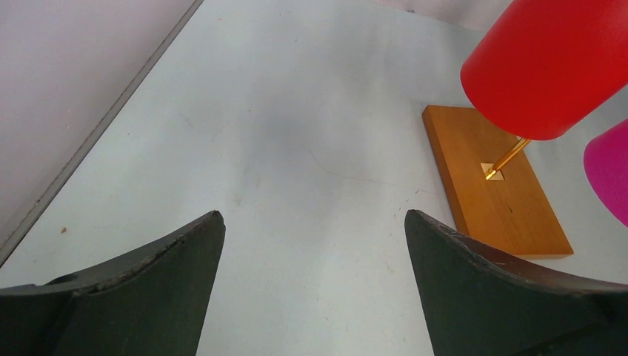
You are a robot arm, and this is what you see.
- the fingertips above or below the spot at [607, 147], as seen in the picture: below
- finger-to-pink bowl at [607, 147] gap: 0.18 m
